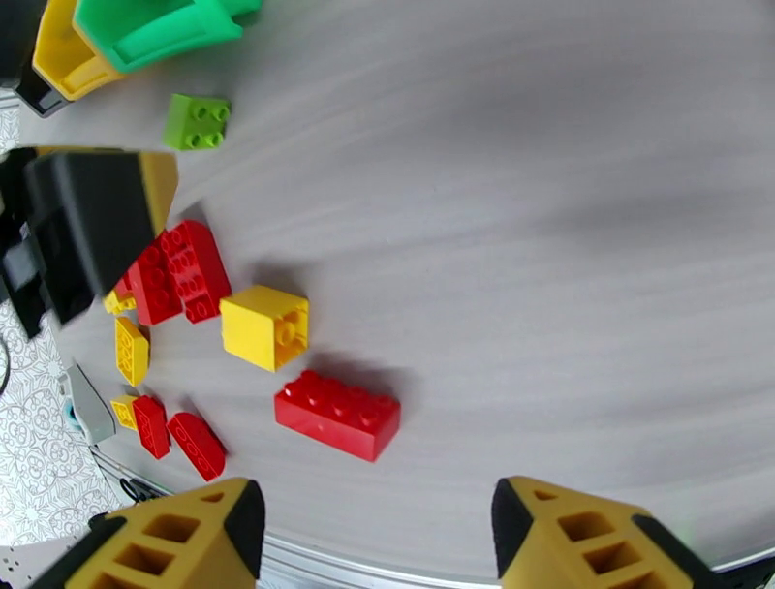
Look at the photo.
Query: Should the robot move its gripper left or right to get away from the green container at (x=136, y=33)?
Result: right
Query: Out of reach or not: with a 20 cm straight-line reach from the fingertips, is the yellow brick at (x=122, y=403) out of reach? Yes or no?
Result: yes
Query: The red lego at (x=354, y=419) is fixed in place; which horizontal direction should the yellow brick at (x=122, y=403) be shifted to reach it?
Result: right
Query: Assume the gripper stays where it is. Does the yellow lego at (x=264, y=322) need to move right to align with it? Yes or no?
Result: yes
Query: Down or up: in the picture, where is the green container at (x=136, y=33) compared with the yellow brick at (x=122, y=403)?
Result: up
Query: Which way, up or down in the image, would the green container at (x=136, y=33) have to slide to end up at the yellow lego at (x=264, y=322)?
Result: down
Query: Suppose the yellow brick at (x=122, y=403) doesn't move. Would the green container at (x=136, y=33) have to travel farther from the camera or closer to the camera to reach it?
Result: farther
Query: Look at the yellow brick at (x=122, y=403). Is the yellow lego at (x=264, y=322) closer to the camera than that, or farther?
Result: closer
